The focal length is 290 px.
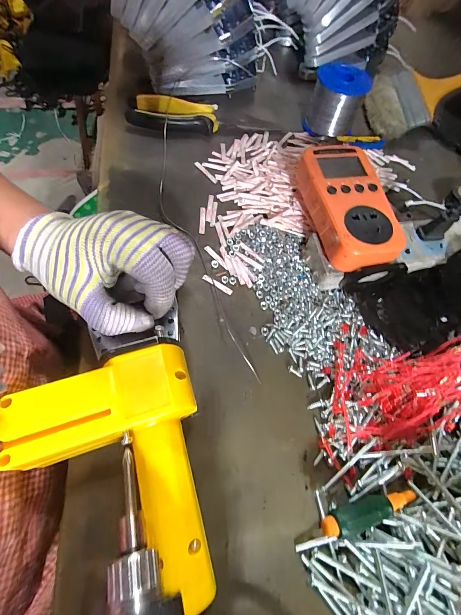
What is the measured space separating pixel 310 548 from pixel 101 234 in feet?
0.858

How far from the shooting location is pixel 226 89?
0.364 metres

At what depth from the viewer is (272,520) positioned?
0.223 m

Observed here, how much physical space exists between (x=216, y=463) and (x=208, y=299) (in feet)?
0.442

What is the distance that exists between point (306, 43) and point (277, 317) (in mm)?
402

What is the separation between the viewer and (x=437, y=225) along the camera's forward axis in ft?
0.878

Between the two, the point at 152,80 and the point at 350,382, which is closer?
the point at 350,382

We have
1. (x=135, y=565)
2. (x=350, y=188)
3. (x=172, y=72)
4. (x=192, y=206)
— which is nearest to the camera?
(x=135, y=565)

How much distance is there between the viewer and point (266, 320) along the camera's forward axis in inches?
10.90

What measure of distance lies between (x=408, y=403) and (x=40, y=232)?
0.313 m

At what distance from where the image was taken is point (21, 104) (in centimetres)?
133.0

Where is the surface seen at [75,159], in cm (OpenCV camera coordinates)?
(-69.1, -66.7, 127.3)

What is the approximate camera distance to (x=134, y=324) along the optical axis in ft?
0.703

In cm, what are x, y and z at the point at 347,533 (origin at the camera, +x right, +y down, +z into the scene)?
(7.7, 14.6, 20.1)

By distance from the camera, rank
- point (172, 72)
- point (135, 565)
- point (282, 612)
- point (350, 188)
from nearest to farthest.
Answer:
point (135, 565) < point (282, 612) < point (350, 188) < point (172, 72)

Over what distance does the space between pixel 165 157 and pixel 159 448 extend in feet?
1.016

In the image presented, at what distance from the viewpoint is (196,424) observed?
0.800ft

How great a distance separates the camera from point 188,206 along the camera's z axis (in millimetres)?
315

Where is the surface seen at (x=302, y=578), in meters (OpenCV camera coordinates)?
(0.050, 0.184, 0.214)

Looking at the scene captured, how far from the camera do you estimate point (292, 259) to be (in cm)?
29.1

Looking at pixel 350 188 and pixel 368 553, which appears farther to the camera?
pixel 350 188

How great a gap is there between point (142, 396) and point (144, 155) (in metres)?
0.278
